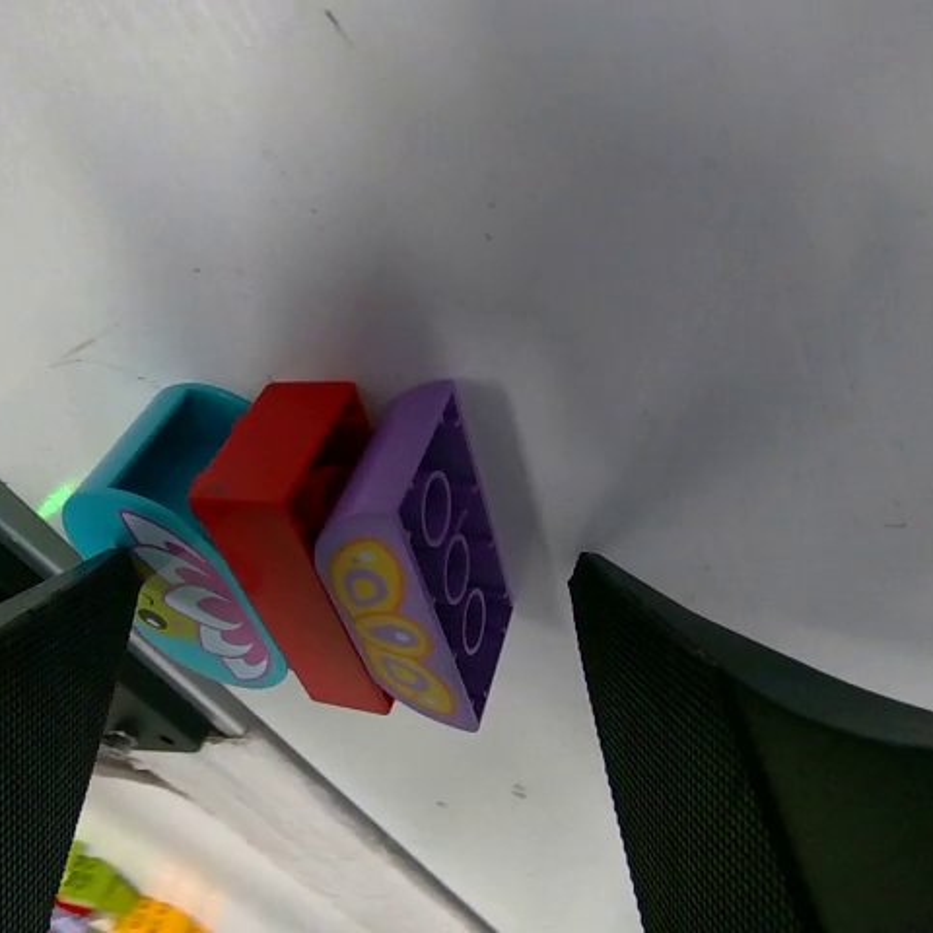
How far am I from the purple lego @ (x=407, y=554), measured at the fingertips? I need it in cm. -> ~3.5 centimetres
